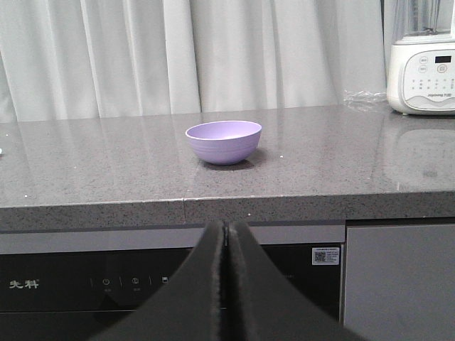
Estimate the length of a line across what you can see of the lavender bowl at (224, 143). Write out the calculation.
Actual size: about 11.3 cm
Endpoints: (189, 143), (257, 143)
Size in pixels = 257 - 189 = 68 px
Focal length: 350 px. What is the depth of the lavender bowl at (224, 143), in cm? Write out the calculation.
Depth = focal length * actual size / size in pixels = 350 * 11.3 / 68 = 58.2 cm
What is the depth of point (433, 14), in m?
0.831
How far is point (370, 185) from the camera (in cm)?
48.4
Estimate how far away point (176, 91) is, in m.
1.076
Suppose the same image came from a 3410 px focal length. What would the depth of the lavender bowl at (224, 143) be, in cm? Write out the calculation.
Depth = focal length * actual size / size in pixels = 3410 * 11.3 / 68 = 566.7 cm
